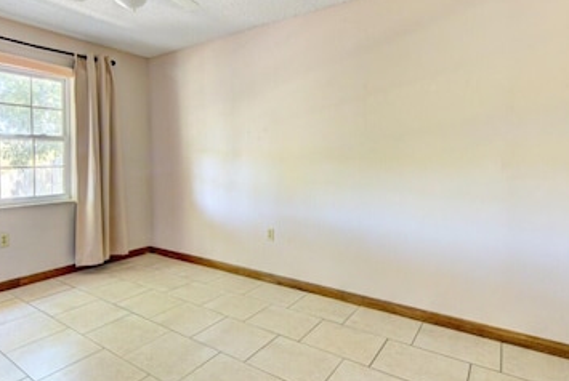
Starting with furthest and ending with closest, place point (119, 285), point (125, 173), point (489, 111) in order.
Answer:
point (125, 173) > point (119, 285) > point (489, 111)

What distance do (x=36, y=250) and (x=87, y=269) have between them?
0.55m

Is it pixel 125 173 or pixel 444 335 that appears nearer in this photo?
pixel 444 335

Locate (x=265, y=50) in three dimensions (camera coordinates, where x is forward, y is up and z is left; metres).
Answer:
(3.26, 1.30, 0.21)

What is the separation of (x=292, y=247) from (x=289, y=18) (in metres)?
1.98

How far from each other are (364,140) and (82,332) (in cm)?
238

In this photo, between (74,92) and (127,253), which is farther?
(127,253)

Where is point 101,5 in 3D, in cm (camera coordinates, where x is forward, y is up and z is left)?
(245, 144, 141)

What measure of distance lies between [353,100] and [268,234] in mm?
1389

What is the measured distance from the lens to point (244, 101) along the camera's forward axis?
11.2ft

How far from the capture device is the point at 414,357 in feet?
7.70

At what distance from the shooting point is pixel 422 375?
7.15 feet

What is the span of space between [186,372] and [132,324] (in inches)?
26.7

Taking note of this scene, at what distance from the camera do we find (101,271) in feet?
11.2

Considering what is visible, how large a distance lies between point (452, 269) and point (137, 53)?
3.55 metres

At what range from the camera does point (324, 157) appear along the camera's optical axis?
3.08 m

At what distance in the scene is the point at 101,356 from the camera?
201 centimetres

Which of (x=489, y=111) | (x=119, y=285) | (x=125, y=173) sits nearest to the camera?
(x=489, y=111)

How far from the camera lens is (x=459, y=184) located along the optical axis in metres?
2.65

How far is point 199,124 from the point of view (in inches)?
147

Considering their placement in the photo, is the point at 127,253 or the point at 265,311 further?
the point at 127,253

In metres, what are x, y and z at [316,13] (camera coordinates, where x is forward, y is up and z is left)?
(2.97, 1.47, -0.23)

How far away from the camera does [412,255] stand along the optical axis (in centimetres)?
283
